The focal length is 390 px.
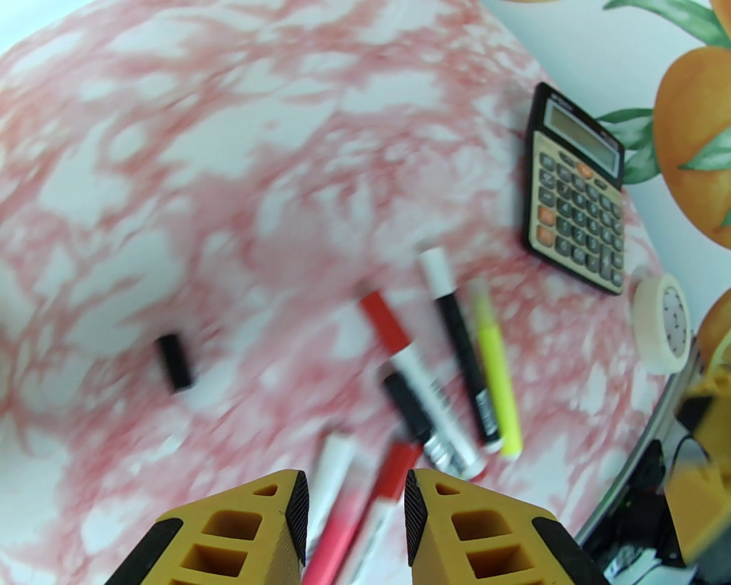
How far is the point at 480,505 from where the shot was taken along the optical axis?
70mm

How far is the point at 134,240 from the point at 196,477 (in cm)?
14.4

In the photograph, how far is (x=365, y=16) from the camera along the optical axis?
308mm

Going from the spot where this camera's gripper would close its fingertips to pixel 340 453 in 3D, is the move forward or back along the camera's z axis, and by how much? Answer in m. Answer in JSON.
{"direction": "forward", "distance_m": 0.110}

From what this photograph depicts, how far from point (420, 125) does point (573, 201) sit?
0.514 feet

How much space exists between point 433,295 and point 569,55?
42.5 cm

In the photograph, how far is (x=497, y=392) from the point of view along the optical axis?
0.801 feet

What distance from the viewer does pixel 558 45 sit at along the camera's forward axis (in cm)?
38.4

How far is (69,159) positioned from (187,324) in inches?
5.93

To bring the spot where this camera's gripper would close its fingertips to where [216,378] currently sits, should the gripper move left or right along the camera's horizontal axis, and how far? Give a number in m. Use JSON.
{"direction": "left", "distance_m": 0.072}

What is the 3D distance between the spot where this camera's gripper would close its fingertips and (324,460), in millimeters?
120

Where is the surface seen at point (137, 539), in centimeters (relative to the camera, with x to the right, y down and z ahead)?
(-12.8, 14.5, 16.2)

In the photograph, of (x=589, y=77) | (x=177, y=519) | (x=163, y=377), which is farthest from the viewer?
(x=589, y=77)

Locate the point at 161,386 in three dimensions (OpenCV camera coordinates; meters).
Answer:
(-0.108, 0.051, 0.191)

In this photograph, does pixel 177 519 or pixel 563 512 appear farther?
pixel 563 512

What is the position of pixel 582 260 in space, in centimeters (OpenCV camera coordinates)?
(20.2, -2.9, 29.5)

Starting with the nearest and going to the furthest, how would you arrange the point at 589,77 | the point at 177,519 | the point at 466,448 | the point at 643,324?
the point at 177,519
the point at 466,448
the point at 643,324
the point at 589,77

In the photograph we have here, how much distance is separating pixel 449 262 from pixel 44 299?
27.4 centimetres

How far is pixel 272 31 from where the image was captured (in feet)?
0.882

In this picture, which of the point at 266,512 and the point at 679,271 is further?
the point at 679,271

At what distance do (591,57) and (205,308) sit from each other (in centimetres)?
53.3

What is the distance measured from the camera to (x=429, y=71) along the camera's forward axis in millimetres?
311

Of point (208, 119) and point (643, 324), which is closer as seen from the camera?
point (208, 119)

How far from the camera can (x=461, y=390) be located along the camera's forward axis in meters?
0.248

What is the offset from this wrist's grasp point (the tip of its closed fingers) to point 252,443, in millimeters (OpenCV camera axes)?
(-52, 38, 108)

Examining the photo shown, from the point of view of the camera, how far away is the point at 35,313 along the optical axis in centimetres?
17.1

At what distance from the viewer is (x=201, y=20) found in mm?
250
